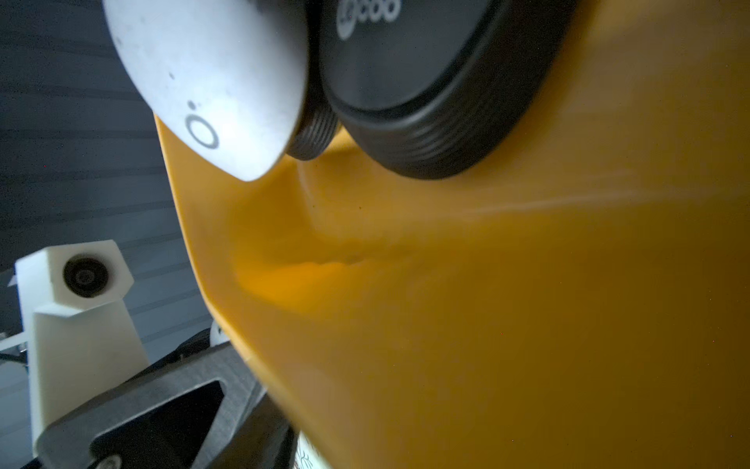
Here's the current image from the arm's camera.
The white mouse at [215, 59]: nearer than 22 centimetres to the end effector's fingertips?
yes
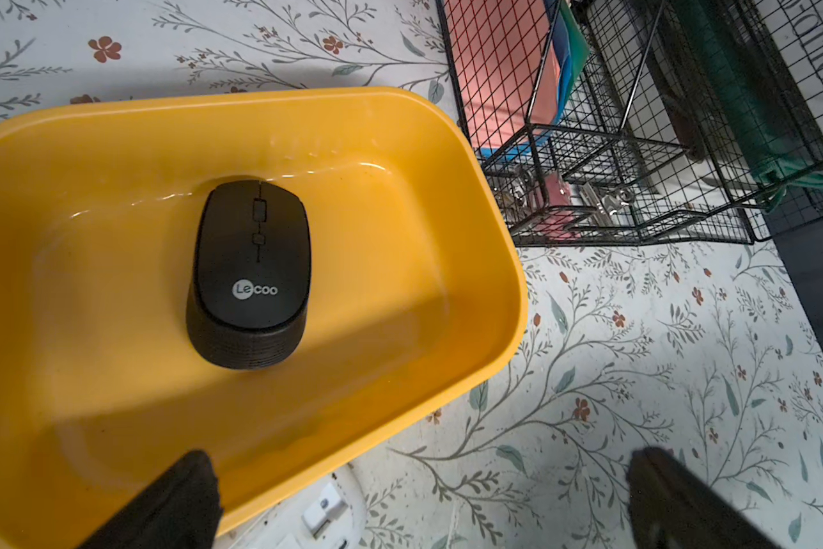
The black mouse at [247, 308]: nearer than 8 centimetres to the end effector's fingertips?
no
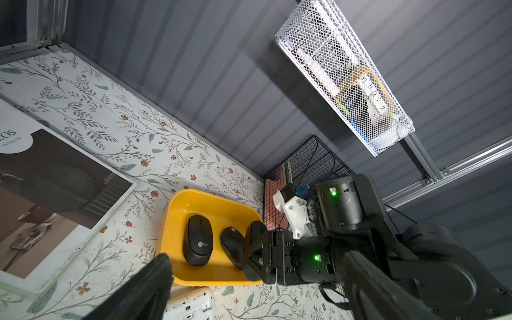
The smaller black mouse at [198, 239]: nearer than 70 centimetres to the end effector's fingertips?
yes
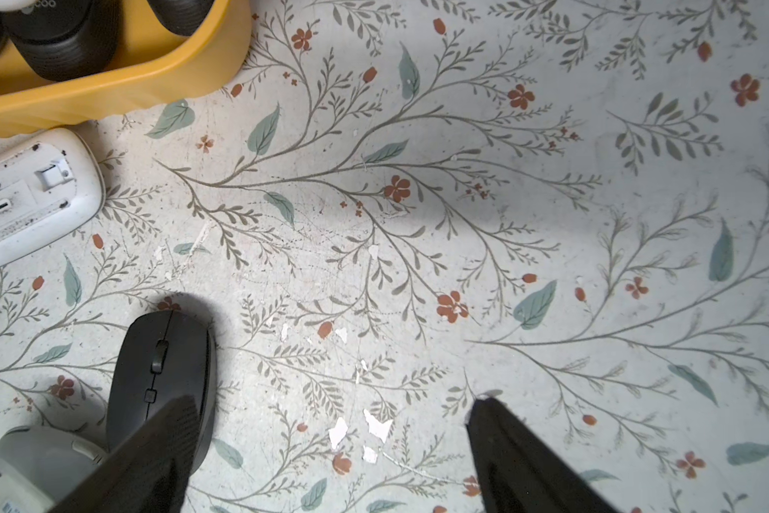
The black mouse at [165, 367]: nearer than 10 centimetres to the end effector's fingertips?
no
